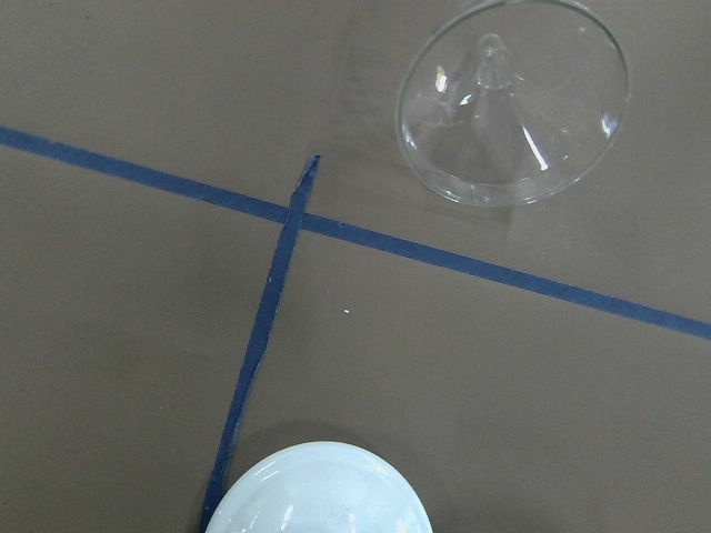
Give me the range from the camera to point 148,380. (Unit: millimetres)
Roughly 253 mm.

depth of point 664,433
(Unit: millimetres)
Roughly 290 mm.

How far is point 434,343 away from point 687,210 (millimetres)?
Roughly 190 mm.

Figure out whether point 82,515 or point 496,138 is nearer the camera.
Point 82,515.

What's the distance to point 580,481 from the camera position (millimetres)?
Roughly 276 mm.

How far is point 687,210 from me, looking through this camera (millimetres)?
Roughly 326 mm.

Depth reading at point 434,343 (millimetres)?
Roughly 279 mm.

